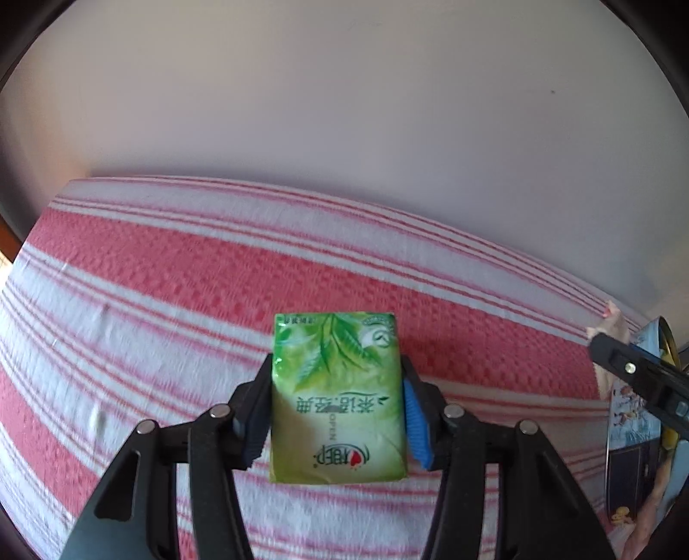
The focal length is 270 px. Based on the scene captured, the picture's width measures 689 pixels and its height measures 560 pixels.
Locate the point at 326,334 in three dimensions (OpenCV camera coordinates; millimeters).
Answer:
(-5, 17, 100)

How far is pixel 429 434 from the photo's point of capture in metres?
0.063

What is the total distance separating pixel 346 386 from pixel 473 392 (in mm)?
90

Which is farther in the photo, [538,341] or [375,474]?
[538,341]

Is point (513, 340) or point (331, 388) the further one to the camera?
point (513, 340)

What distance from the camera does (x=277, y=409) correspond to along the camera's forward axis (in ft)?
0.285

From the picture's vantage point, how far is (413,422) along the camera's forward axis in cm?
7.7

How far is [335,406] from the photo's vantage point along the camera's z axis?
87mm

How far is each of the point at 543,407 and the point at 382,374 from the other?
0.461 ft

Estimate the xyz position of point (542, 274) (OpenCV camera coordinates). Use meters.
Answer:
(0.188, -0.013, 0.190)

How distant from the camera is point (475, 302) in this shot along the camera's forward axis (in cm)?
16.2

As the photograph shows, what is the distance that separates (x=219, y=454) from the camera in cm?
5.3

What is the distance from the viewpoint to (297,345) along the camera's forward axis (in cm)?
9.8

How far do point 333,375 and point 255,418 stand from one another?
1.29 inches

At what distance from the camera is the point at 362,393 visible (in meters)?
0.089

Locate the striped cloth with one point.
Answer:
[172, 276]

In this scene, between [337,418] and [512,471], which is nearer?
[512,471]

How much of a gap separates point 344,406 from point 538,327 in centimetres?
17.0
